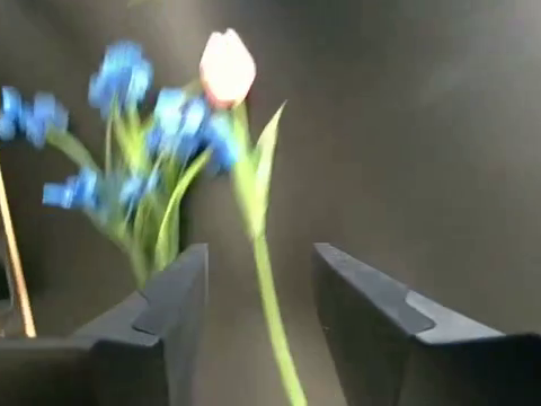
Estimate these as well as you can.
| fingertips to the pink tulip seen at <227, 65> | 21.0 centimetres |
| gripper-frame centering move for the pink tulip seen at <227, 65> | left: 1.6 centimetres, up: 5.3 centimetres |
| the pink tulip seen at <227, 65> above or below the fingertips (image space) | above |
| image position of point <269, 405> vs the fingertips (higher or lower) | lower |
